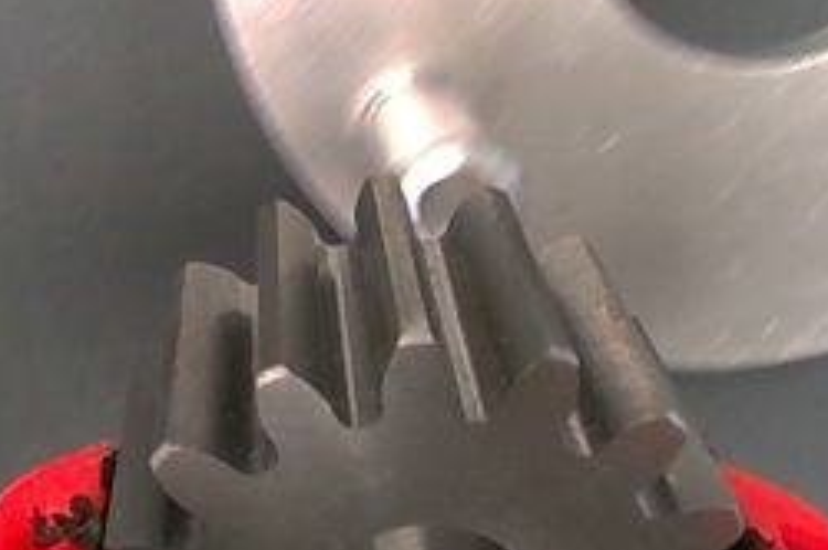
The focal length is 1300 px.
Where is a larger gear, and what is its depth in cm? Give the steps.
Pixel: (425, 511)
Edges: (114, 513), (736, 513)
Size in the image = 736 - 114 = 622 px
True size ≈ 3.9 cm
Depth = focal length × true size / size in the image = 1300 × 3.9 / 622 = 8.2 cm
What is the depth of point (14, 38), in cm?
16.1
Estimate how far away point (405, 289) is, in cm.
8.0
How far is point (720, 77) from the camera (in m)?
0.164
